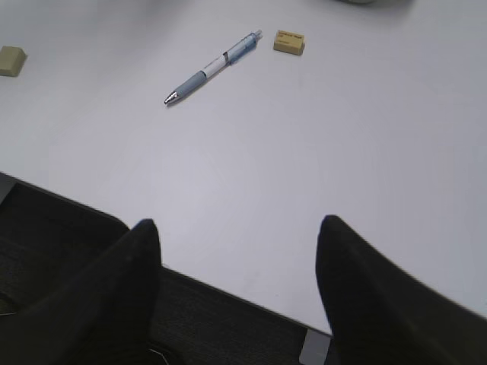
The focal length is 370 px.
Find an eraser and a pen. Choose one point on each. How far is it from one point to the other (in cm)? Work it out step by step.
Eraser: pixel (288, 42), depth ≈ 42.4 cm
Pen: pixel (247, 43), depth ≈ 42.5 cm
Offset across the image ≈ 4.6 cm
Depth offset = 42.5 - 42.4 = 0.1 cm
Distance = √(offset across the image² + depth offset²) = √(4.6² + 0.1²) = 4.6 cm
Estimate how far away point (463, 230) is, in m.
0.337
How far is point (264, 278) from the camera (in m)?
0.315
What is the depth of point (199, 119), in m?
0.386
